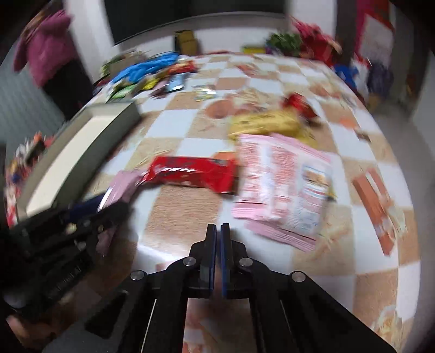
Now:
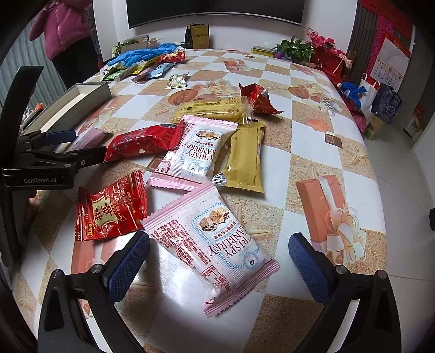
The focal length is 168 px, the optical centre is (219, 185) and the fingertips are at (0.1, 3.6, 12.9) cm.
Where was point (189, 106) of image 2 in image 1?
[242, 120]
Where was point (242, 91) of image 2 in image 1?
[286, 101]
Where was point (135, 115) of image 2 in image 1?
[176, 133]
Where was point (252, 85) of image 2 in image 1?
[293, 95]
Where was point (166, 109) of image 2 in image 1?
[210, 124]
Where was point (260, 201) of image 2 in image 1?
[333, 203]
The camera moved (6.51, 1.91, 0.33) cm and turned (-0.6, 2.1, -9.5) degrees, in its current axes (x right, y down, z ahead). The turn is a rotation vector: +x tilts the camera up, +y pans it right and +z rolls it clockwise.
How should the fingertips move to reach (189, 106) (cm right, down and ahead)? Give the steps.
Match in image 1: (242, 120)
Lens distortion: too large to triangulate
Depth by eye ~ 17.5 cm
Right of the camera ~ -3.4 cm
Down from the camera ~ -9.0 cm
Offset = (right, down, depth) - fingertips = (-3.4, -9.0, 17.5) - (0.1, 3.6, 12.9) = (-3.5, -12.6, 4.6) cm
Would closing now pinch that exact spot? no
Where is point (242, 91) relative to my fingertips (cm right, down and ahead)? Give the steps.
Match in image 1: (286, 101)
Lens distortion: too large to triangulate
Depth by eye ~ 17.7 cm
Right of the camera ~ 2.7 cm
Down from the camera ~ -11.3 cm
Offset = (right, down, depth) - fingertips = (2.7, -11.3, 17.7) - (0.1, 3.6, 12.9) = (2.6, -14.9, 4.8) cm
Would closing now pinch that exact spot? no
